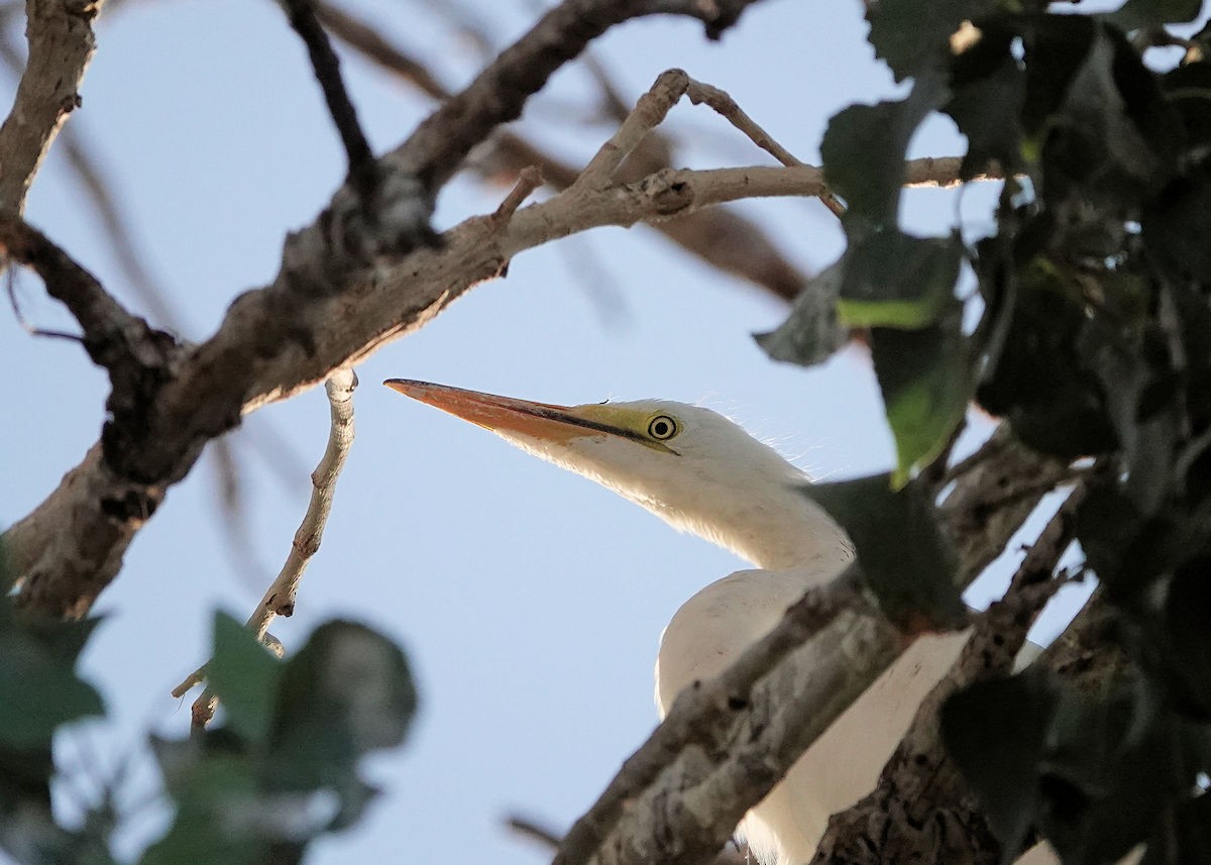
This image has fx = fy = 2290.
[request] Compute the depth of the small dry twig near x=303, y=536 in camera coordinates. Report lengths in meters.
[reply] around 1.116 metres
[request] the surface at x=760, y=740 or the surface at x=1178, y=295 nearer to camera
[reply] the surface at x=1178, y=295
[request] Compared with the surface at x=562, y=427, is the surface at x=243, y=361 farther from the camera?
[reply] no
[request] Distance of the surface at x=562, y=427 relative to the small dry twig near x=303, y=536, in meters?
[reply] around 0.559 metres
